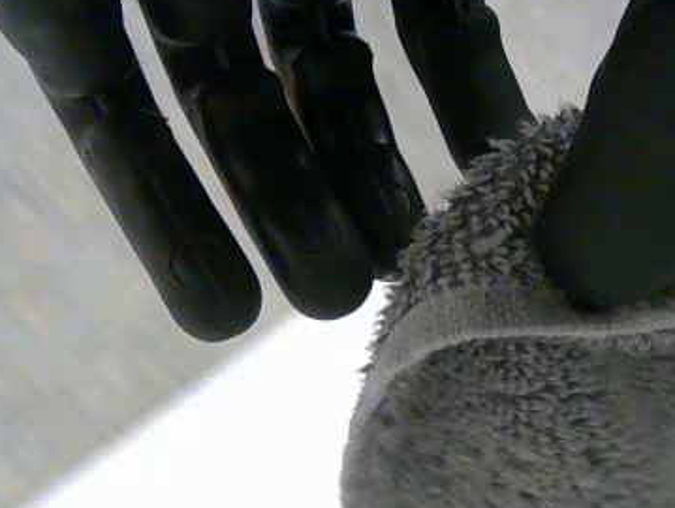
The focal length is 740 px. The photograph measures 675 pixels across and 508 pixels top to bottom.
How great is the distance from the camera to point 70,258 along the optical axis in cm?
69.7

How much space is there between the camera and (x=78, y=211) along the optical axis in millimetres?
695

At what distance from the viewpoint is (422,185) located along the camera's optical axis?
80.8cm

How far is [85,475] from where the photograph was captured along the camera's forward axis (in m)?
0.699

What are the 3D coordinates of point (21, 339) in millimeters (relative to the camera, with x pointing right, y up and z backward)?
(-283, -79, -690)

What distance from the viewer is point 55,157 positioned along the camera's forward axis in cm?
68.5

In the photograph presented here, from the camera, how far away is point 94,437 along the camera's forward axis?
2.351 feet

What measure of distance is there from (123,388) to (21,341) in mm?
99

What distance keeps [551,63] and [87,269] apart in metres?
0.545

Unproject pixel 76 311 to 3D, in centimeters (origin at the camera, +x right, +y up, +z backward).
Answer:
(-23.9, -5.4, -70.2)

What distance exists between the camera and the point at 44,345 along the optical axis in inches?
27.42

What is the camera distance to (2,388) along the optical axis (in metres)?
0.688

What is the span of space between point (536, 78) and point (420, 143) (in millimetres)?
163

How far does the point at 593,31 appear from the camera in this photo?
85.6 cm

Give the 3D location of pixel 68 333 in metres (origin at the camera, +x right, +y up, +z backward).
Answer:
(-0.246, -0.075, -0.702)
